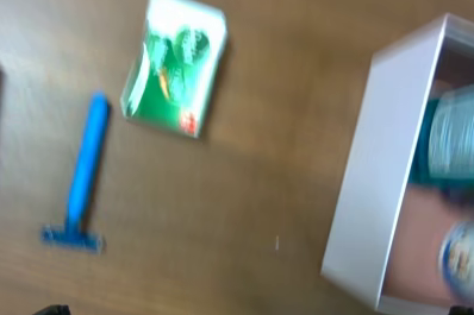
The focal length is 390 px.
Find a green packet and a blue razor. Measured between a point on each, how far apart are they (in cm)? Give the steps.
Green packet: pixel (166, 94), depth: about 27.7 cm
Blue razor: pixel (64, 235), depth: about 28.3 cm
Offset across the image: about 12.8 cm
Depth offset = 28.3 - 27.7 = 0.6 cm
Total distance = sqrt(offset across the image^2 + depth offset^2) = sqrt(12.8^2 + 0.6^2) = 12.8 cm
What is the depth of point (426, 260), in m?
0.358
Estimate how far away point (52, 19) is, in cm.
28.4
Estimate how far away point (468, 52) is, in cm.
27.7
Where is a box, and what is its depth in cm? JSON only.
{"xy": [367, 257], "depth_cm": 26.4}
